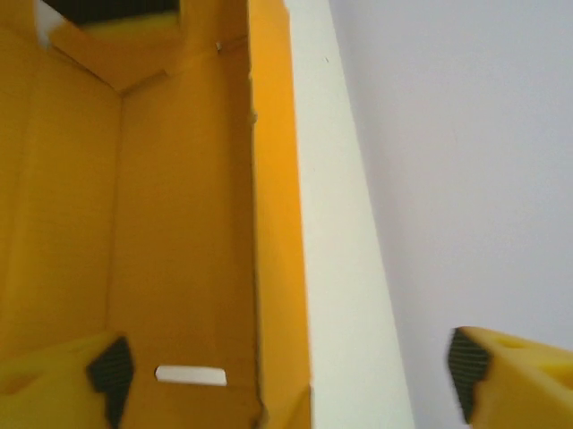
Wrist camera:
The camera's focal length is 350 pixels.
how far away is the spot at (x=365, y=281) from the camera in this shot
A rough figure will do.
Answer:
The spot at (x=365, y=281) sits about 44 cm away.
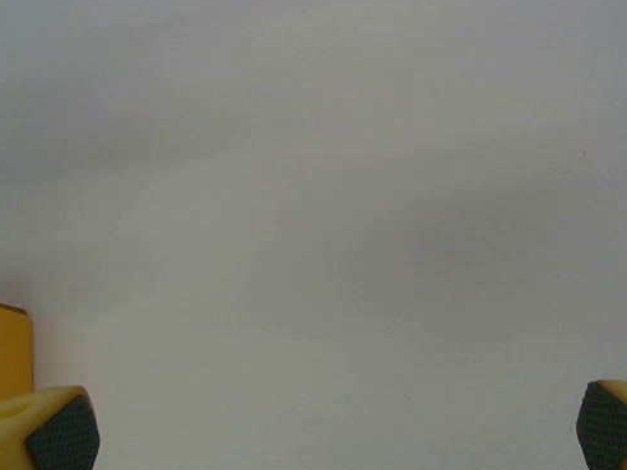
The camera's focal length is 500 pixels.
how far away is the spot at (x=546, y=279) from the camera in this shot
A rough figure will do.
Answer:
The spot at (x=546, y=279) sits about 24 cm away.
